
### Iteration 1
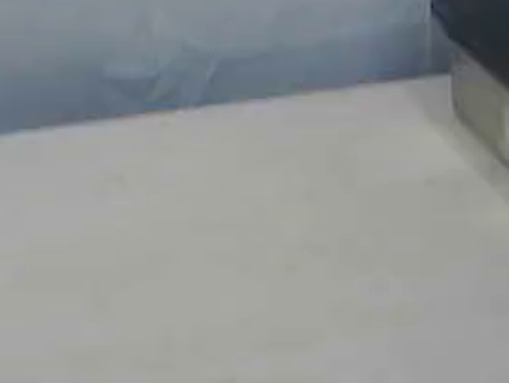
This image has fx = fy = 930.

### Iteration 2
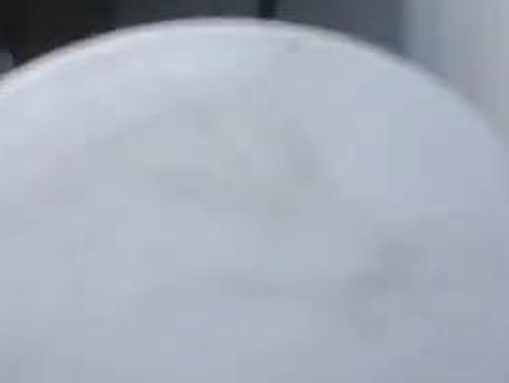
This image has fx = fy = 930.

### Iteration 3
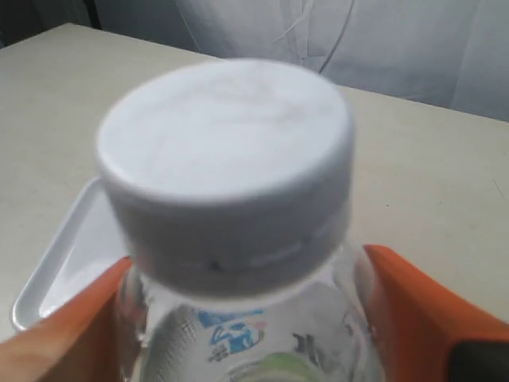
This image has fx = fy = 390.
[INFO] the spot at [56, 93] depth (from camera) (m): 0.57
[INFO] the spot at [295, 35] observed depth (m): 0.64
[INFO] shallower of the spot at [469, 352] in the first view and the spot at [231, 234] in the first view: spot at [469, 352] in the first view
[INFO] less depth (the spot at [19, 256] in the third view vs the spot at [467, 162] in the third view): spot at [19, 256] in the third view
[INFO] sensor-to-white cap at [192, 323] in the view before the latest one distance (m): 0.07
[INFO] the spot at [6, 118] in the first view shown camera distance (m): 0.71
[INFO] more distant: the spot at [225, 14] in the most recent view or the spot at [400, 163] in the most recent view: spot at [225, 14] in the most recent view
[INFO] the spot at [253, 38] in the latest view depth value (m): 0.70
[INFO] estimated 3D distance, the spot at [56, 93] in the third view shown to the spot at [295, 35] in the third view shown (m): 0.38
